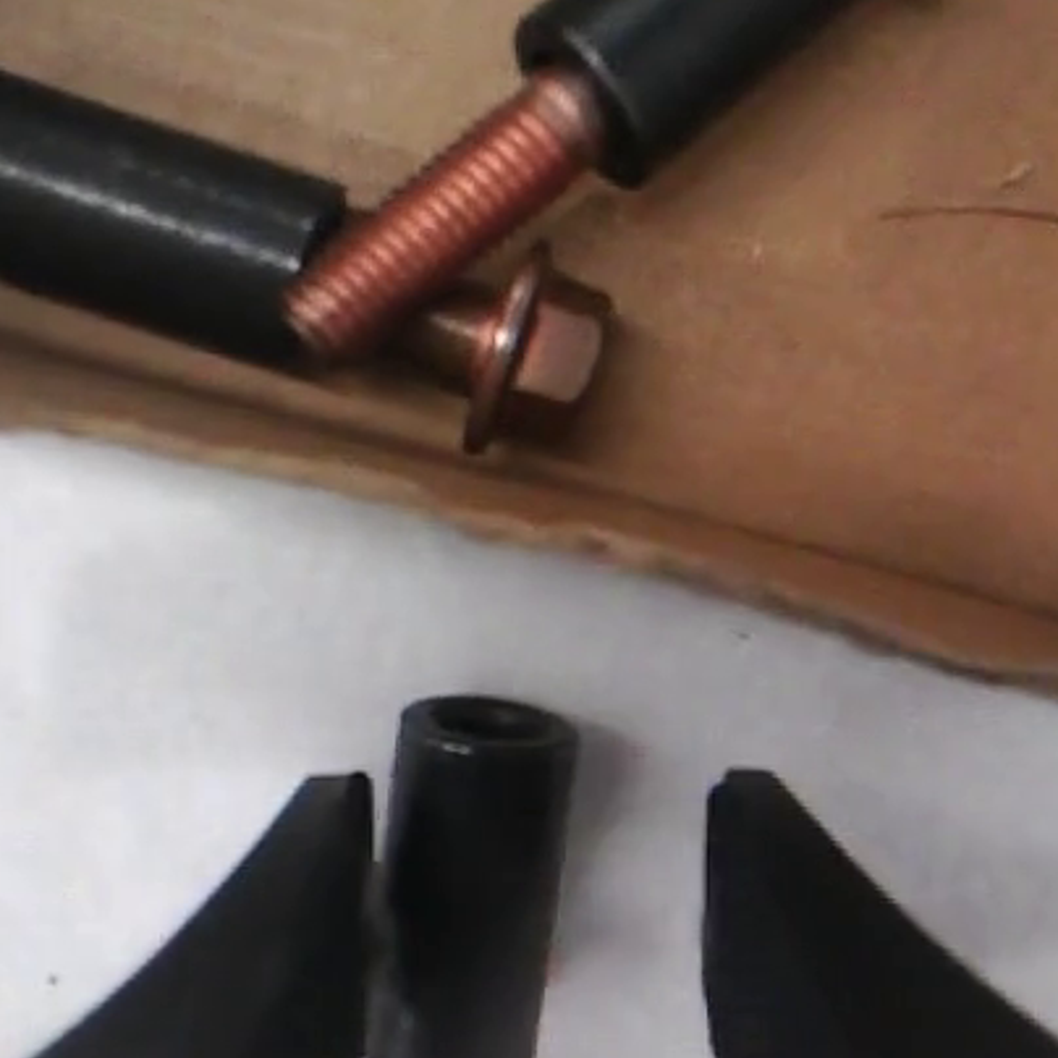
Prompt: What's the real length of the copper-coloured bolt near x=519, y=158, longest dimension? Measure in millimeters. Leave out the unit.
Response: 34

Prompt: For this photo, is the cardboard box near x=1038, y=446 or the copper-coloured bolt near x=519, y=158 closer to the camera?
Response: copper-coloured bolt

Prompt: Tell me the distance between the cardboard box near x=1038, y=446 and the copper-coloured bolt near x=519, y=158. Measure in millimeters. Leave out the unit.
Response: 68

